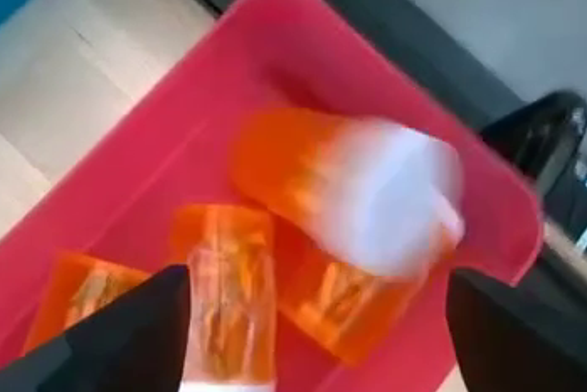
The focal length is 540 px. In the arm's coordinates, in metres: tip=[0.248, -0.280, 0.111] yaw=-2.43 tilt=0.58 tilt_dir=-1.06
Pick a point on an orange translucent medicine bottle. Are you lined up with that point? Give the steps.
Orange translucent medicine bottle: pixel (355, 177)
Where the gripper would land: (269, 301)
Gap right in the image ~ 0.024 m
Gap up in the image ~ 0.039 m
Image right, in the arm's axes = (cos(yaw), sin(yaw)) = (cos(-2.43), sin(-2.43)) = (-0.757, -0.653)
Image up, in the arm's axes = (-sin(yaw), cos(yaw)) = (0.653, -0.757)
Move = gap right * image right + gap up * image up = 0.024 * (-0.757, -0.653) + 0.039 * (0.653, -0.757) = (0.007, -0.045) m
Target = tip + move = (0.248, -0.280) + (0.007, -0.045) = (0.255, -0.325) m
Distance to move = sqrt(0.007**2 + (-0.045)**2) = 0.046 m
Lined up (within 0.02 m)? 0.046 >= 0.02, so no
